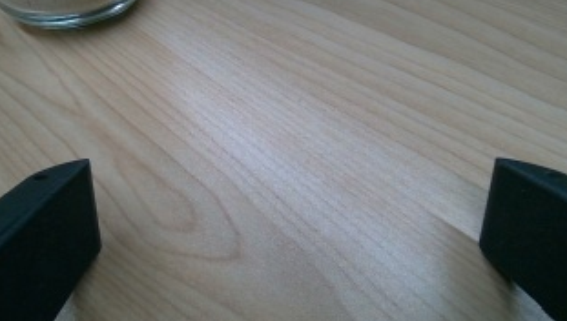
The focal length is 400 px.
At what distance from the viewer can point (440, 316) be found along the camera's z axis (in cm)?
11.1

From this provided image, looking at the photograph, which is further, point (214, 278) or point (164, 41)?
point (164, 41)

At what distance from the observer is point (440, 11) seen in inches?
7.53

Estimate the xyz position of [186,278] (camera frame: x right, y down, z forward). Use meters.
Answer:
(-0.027, 0.033, 0.110)

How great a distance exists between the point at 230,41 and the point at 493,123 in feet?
0.35

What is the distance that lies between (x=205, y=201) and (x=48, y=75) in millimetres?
87

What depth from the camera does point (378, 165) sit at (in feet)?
0.45

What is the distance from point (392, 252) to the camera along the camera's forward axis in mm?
120

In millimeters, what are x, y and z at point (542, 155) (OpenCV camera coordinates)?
(90, -2, 146)

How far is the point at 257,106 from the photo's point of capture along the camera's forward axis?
0.15 metres

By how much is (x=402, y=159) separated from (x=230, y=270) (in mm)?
69

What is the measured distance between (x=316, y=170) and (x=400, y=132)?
35 millimetres

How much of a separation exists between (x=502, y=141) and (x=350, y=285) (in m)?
0.08

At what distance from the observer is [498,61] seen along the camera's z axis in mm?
172

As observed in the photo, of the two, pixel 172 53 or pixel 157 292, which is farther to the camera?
pixel 172 53

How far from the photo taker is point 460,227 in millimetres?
127

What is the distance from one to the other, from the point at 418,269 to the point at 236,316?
2.10 inches

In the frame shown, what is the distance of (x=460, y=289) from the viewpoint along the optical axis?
115 millimetres

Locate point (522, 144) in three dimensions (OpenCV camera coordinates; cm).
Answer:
(8.5, -0.6, 14.8)

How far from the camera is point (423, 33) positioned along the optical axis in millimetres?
180
